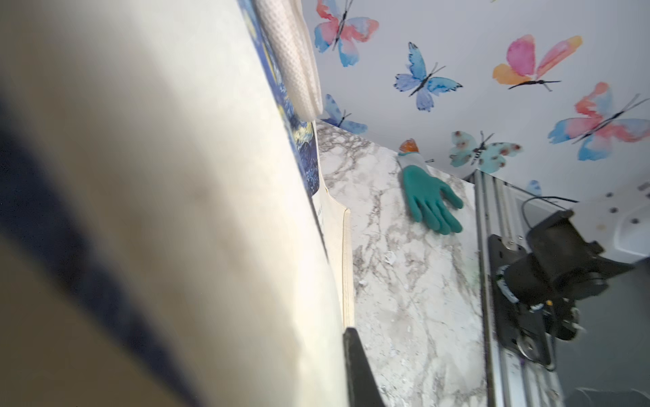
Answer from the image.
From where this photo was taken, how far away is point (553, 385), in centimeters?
Depth: 31.0 cm.
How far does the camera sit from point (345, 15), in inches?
That's 19.0 in.
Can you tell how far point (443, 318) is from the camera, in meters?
That's 0.341 m.
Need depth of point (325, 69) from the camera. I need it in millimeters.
Roughly 572 mm from the viewpoint.
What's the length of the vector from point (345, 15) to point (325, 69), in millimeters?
I get 113 mm.
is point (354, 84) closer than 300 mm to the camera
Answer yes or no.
no
